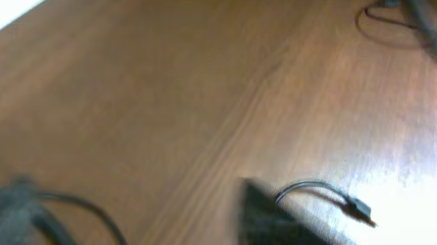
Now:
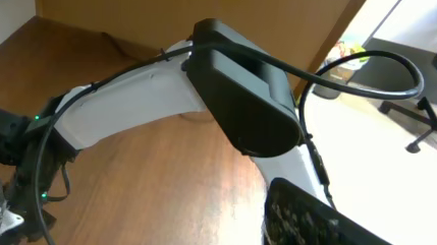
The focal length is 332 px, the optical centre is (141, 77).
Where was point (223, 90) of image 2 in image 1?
moved
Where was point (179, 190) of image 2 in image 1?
[371, 121]
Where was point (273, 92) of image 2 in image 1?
moved
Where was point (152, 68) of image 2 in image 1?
moved
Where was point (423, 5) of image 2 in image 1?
out of view
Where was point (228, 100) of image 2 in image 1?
moved
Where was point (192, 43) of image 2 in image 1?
moved
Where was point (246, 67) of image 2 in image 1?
moved
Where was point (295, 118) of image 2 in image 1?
moved
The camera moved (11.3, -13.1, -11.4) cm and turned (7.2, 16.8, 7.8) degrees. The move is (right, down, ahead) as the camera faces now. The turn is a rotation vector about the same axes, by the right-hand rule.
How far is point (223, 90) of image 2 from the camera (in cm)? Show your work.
Match in image 1: it moved, so can't triangulate
Depth by eye ≈ 29.6 cm
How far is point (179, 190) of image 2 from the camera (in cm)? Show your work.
Match in image 1: (371, 121)
Lens distortion: small
With the camera's turn undone = (371, 121) rotated by (-7.2, -16.8, -7.8) degrees = (257, 133)
Shift in x = 257 - 179 = 78 px
Pixels from centre = 257 - 141 = 116 px
Depth = (focal length × move right - pixels from centre × move ahead) / shift = (332 × 11.3 - 116 × (-11.4)) / 78 = (3751.6 - (-1322.4)) / 78 = 5074 / 78 = 65.1 cm
